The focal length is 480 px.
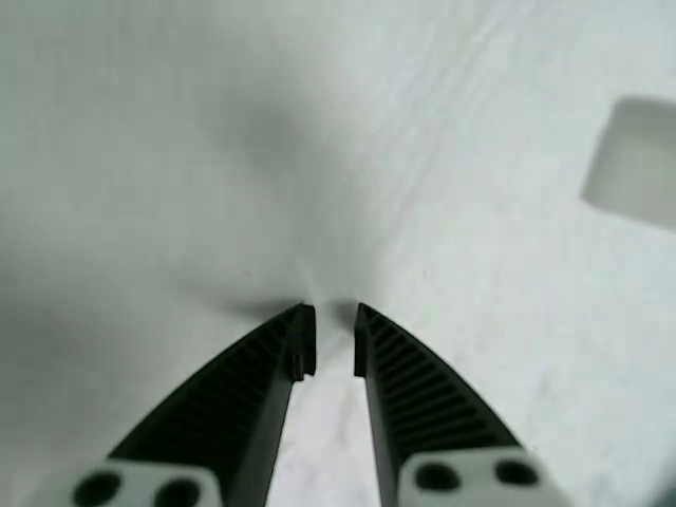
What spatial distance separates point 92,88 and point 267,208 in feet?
0.190

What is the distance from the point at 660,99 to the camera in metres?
0.148

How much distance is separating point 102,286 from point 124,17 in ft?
0.255

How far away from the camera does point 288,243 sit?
15.3 centimetres

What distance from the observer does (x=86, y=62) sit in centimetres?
13.0

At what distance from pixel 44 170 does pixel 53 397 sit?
7.5 centimetres

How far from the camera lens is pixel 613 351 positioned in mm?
173

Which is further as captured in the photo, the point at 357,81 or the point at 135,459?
the point at 357,81

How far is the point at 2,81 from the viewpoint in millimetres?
130

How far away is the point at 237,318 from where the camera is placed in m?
0.158

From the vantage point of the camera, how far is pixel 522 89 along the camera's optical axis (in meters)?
0.144

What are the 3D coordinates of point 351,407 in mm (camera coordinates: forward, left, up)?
(172, -5, -55)

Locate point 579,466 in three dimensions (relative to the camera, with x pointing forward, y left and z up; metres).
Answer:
(0.188, -0.095, -0.084)

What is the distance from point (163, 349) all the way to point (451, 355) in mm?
99

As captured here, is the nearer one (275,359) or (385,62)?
(275,359)

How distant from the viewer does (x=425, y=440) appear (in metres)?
0.087

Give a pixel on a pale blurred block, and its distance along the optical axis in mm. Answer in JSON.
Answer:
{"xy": [634, 174], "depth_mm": 155}
